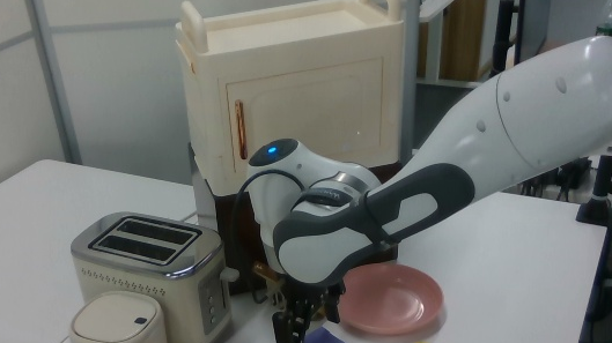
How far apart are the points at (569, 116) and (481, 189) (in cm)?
11.0
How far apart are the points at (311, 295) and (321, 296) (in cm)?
4.5
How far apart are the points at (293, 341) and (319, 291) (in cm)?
8.6
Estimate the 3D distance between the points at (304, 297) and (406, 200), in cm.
31.3
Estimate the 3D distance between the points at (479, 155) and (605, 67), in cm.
13.2
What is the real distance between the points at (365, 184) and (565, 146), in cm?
25.8
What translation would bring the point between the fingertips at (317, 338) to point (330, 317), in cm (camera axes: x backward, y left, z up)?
-2.0, -2.2, 3.2
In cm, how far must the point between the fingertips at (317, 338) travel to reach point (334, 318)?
4.5
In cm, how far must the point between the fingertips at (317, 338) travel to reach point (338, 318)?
4.8
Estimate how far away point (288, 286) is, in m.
1.002
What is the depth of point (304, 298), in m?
1.006
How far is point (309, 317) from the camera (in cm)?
103.9
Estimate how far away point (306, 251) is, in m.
0.806
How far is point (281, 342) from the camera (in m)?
1.040
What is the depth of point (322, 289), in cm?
100.9
